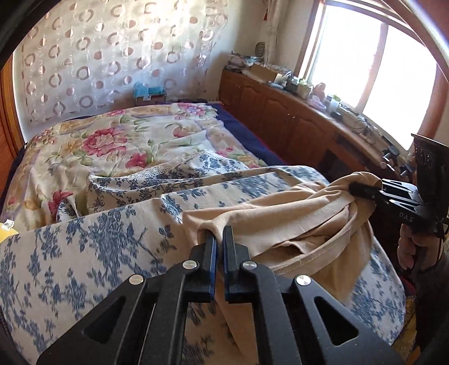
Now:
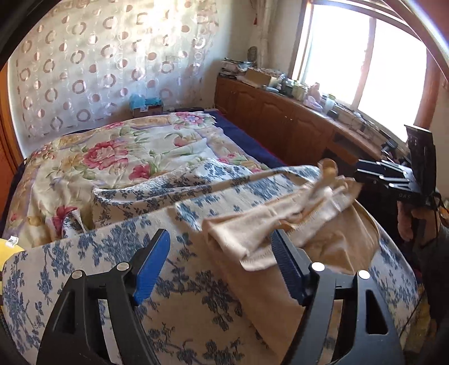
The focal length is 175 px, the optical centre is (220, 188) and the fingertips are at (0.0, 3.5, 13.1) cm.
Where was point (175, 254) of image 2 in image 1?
[156, 245]
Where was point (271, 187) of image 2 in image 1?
[261, 185]
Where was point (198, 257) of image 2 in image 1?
[177, 250]
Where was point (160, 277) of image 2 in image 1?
[138, 267]
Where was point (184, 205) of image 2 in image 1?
[169, 197]
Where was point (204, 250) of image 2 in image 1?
[184, 244]
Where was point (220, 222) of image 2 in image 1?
[200, 217]
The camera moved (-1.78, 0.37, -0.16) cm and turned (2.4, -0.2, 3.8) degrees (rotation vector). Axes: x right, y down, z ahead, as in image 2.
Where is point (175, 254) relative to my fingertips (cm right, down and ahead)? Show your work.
Match in image 1: (156, 245)
Lens distortion: too large to triangulate
Depth ≈ 17.6 cm
Right of the camera ≈ -4.8 cm
Down from the camera ≈ 7.1 cm
Offset = (right, down, depth) − fingertips = (-4.8, 7.1, 17.6) − (0.0, 3.5, 13.1) = (-4.8, 3.6, 4.5) cm
Between the fingers? no
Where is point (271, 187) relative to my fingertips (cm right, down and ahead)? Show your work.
Match in image 1: (261, 185)
Lens distortion: small
Corrected for the turn = (261, 185) rotated by (-2.4, 0.2, -3.8) degrees = (262, 190)
Disparity in x = 262 − 271 = -9 px, too small to triangulate
Depth ≈ 28.4 cm
Right of the camera ≈ 8.7 cm
Down from the camera ≈ -0.2 cm
Offset = (right, down, depth) − fingertips = (8.7, -0.2, 28.4) − (0.0, 3.5, 13.1) = (8.7, -3.7, 15.3) cm
Between the fingers? no
